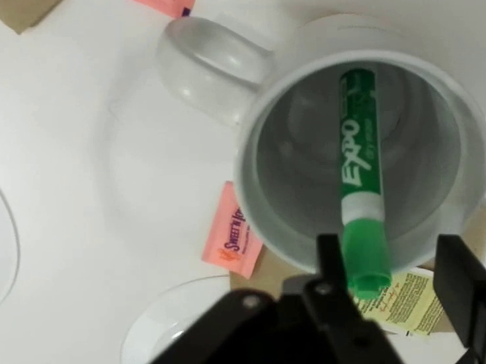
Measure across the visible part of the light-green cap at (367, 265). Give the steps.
Physical size ≈ 2.9 cm
Opposite edges: (360, 219), (373, 298)
Size in the image = √((373 - 360)² + (298 - 219)²) = 80 px
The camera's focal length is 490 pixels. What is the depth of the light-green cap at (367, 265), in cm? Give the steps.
Distance = focal length · physical size / size in the image = 490 · 2.9 / 80 = 17.8 cm
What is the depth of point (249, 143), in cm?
16.6
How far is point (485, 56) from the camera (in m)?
0.26
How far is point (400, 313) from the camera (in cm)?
34.0
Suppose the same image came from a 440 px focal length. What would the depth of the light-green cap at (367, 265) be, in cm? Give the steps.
Distance = focal length · physical size / size in the image = 440 · 2.9 / 80 = 15.9 cm
